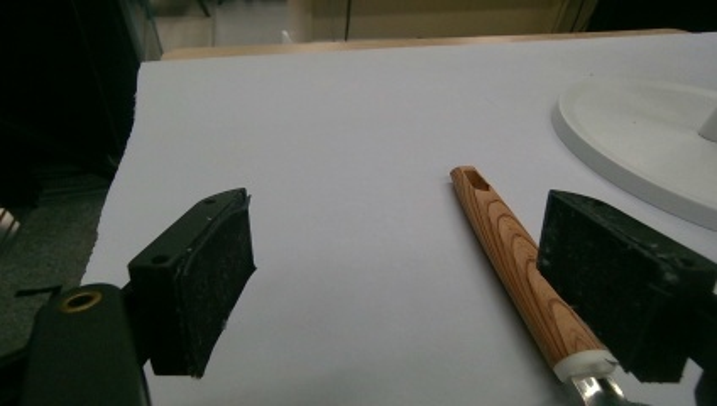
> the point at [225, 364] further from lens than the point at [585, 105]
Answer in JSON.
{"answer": false}
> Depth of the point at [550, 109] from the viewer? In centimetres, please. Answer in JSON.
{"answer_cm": 30.6}
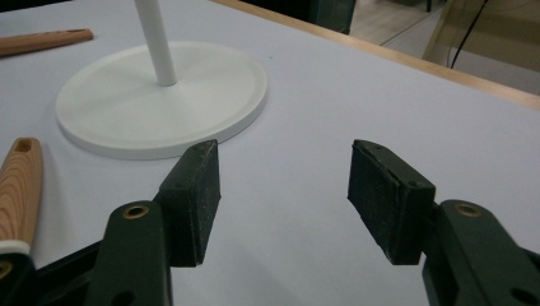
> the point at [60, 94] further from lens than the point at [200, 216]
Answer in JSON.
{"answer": true}
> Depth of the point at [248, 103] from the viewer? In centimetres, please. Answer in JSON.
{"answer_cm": 26.3}
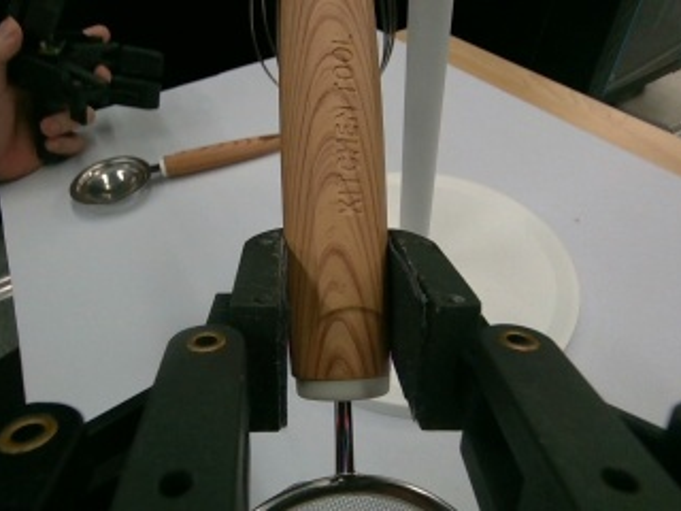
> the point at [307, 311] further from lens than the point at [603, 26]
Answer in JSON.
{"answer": false}
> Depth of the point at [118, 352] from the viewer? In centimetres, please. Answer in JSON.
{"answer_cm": 29.4}
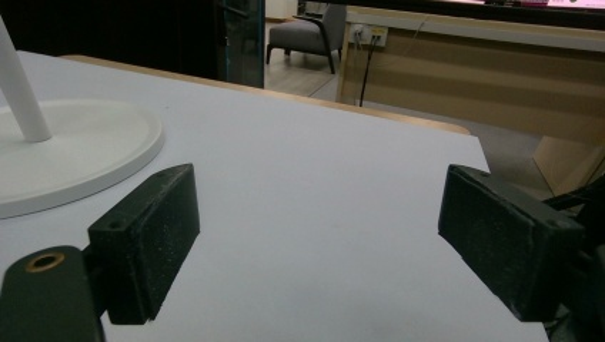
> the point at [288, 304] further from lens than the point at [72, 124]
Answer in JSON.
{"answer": false}
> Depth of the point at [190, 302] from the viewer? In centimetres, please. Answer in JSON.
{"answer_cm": 16.2}
